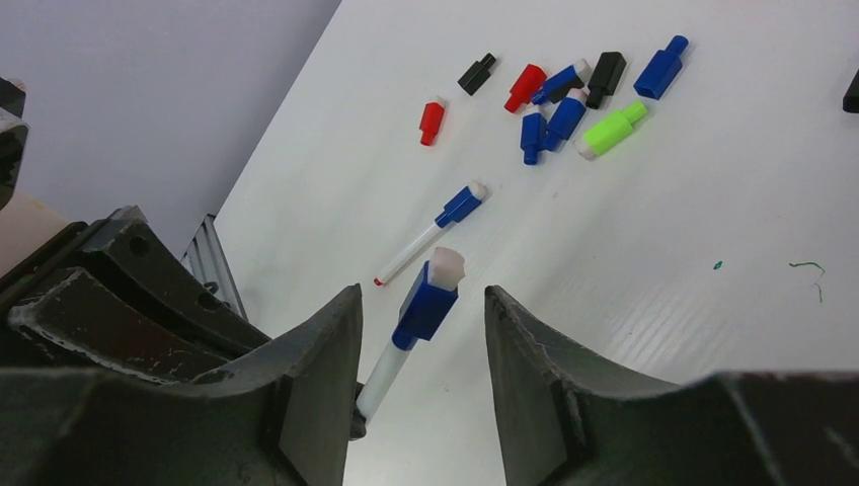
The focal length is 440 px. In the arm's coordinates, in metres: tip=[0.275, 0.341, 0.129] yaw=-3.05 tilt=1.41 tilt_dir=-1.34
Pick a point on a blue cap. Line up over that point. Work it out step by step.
Blue cap: at (427, 303)
Going straight down, the gripper lands at: (422, 293)
Error right in the image ≈ 0.008 m
Error up in the image ≈ -0.007 m
Image right, in the arm's axes = (cos(yaw), sin(yaw)) = (cos(-3.05), sin(-3.05)) = (-0.996, -0.091)
Image up, in the arm's axes = (-sin(yaw), cos(yaw)) = (0.091, -0.996)
Move = error right · image right + error up · image up = 0.008 · (-0.996, -0.091) + (-0.007) · (0.091, -0.996) = (-0.009, 0.006) m
Goal = tip + move = (0.275, 0.341) + (-0.009, 0.006) = (0.266, 0.347) m
Length of the move = √((-0.009)² + 0.006²) = 0.011 m
Lined up already (within 0.02 m)? 0.011 < 0.02, so yes
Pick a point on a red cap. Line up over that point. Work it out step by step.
Red cap: at (532, 76)
Going straight down, the gripper lands at: (422, 293)
Error right in the image ≈ 0.009 m
Error up in the image ≈ 0.185 m
Image right, in the arm's axes = (cos(yaw), sin(yaw)) = (cos(-3.05), sin(-3.05)) = (-0.996, -0.091)
Image up, in the arm's axes = (-sin(yaw), cos(yaw)) = (0.091, -0.996)
Move = error right · image right + error up · image up = 0.009 · (-0.996, -0.091) + 0.185 · (0.091, -0.996) = (0.008, -0.185) m
Goal = tip + move = (0.275, 0.341) + (0.008, -0.185) = (0.283, 0.156) m
Length of the move = √(0.008² + (-0.185)²) = 0.185 m
Lined up already (within 0.02 m)? 0.185 ≥ 0.02, so no
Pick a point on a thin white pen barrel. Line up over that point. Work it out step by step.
Thin white pen barrel: at (434, 230)
Going straight down, the gripper lands at: (422, 293)
Error right in the image ≈ -0.085 m, after correcting for the viewing angle (in raw pixels, the point is right of the landing spot)
Error up in the image ≈ 0.101 m
Image right, in the arm's axes = (cos(yaw), sin(yaw)) = (cos(-3.05), sin(-3.05)) = (-0.996, -0.091)
Image up, in the arm's axes = (-sin(yaw), cos(yaw)) = (0.091, -0.996)
Move = error right · image right + error up · image up = -0.085 · (-0.996, -0.091) + 0.101 · (0.091, -0.996) = (0.094, -0.093) m
Goal = tip + move = (0.275, 0.341) + (0.094, -0.093) = (0.369, 0.248) m
Length of the move = √(0.094² + (-0.093)²) = 0.132 m
Lined up already (within 0.02 m)? 0.132 ≥ 0.02, so no
